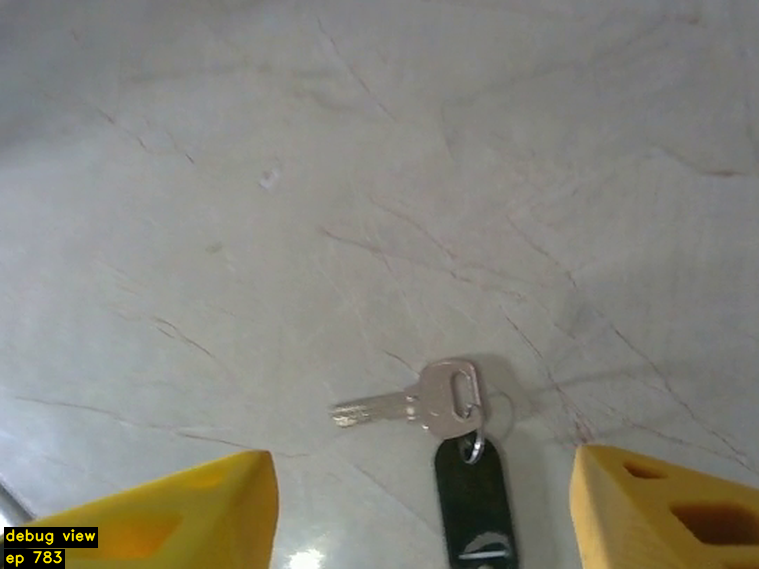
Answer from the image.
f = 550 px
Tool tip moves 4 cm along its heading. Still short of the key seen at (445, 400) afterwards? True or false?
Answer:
true
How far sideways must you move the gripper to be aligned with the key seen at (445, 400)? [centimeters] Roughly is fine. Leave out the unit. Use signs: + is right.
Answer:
1
